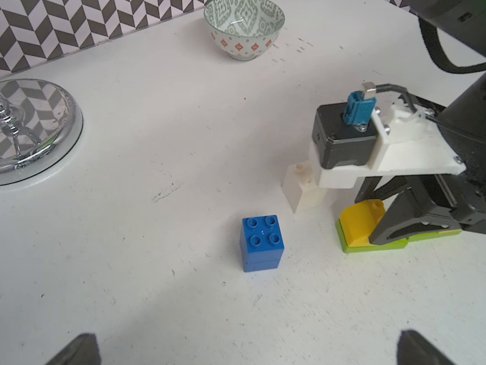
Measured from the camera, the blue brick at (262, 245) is 10 in away.
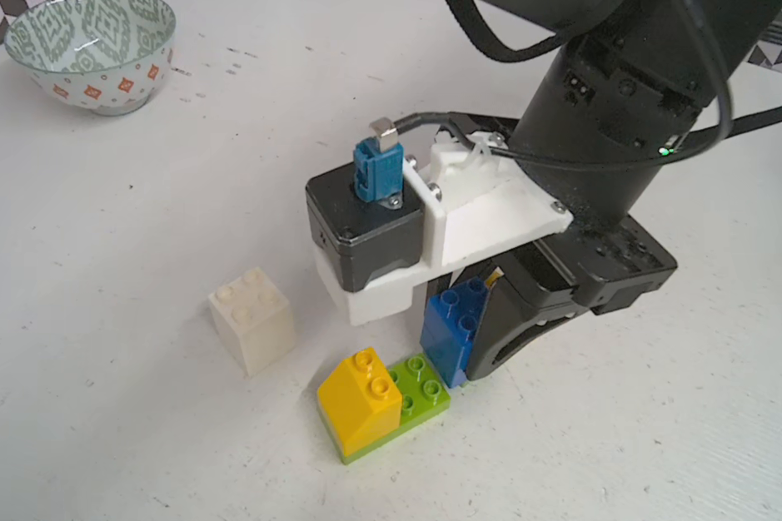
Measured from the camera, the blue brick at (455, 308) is 11 in away.
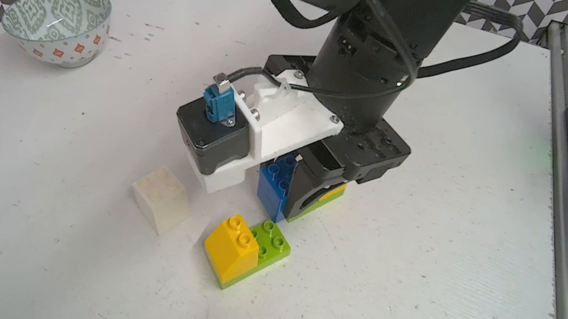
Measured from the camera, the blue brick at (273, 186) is 12 in away.
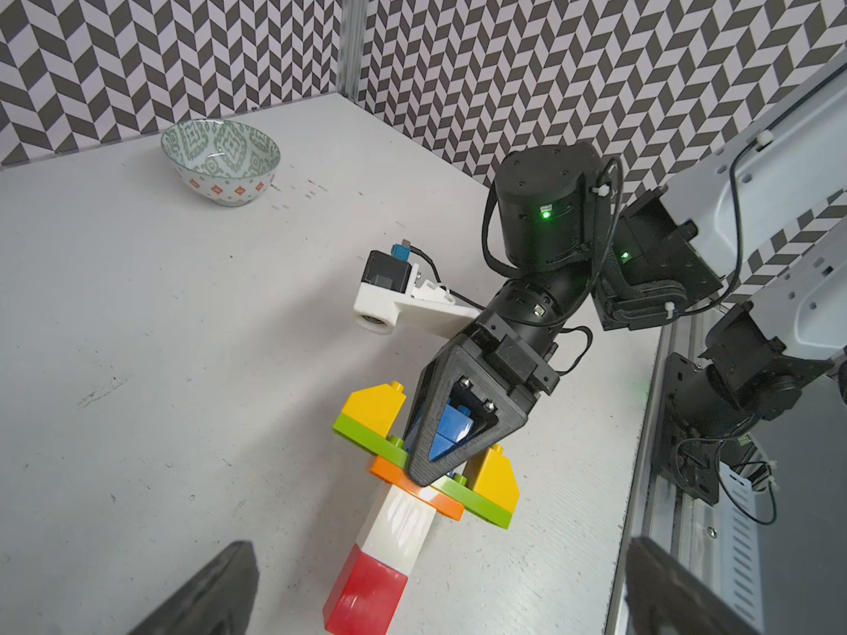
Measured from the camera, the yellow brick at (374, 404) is 9 in away.
